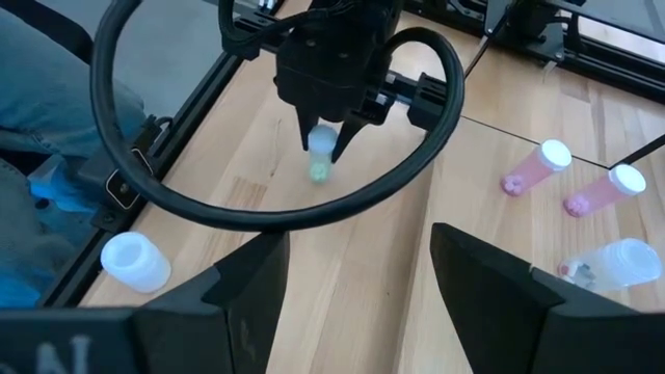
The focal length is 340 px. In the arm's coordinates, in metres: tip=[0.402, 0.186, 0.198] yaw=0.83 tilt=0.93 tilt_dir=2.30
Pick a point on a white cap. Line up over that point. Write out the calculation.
White cap: at (135, 263)
Where the gripper would land: (308, 338)
Gap right in the image ≈ -0.127 m
Gap up in the image ≈ 0.035 m
Image right, in the arm's axes = (cos(yaw), sin(yaw)) = (cos(0.83), sin(0.83)) = (0.675, 0.738)
Image up, in the arm's axes = (-sin(yaw), cos(yaw)) = (-0.738, 0.675)
Move = gap right · image right + gap up · image up = -0.127 · (0.675, 0.738) + 0.035 · (-0.738, 0.675) = (-0.112, -0.070) m
New position = tip + move = (0.402, 0.186) + (-0.112, -0.070) = (0.290, 0.116) m
Length of the move = √((-0.112)² + (-0.070)²) = 0.132 m
Lined up before moving (within 0.02 m)? 0.132 ≥ 0.02, so no
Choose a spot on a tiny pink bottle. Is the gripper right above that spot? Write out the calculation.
Tiny pink bottle: at (548, 160)
Where the gripper would land: (308, 338)
Gap right in the image ≈ 0.185 m
Gap up in the image ≈ 0.128 m
Image right, in the arm's axes = (cos(yaw), sin(yaw)) = (cos(0.83), sin(0.83)) = (0.675, 0.738)
Image up, in the arm's axes = (-sin(yaw), cos(yaw)) = (-0.738, 0.675)
Move = gap right · image right + gap up · image up = 0.185 · (0.675, 0.738) + 0.128 · (-0.738, 0.675) = (0.030, 0.223) m
New position = tip + move = (0.402, 0.186) + (0.030, 0.223) = (0.432, 0.409) m
Length of the move = √(0.030² + 0.223²) = 0.225 m
Lined up (within 0.02 m)? 0.225 ≥ 0.02, so no
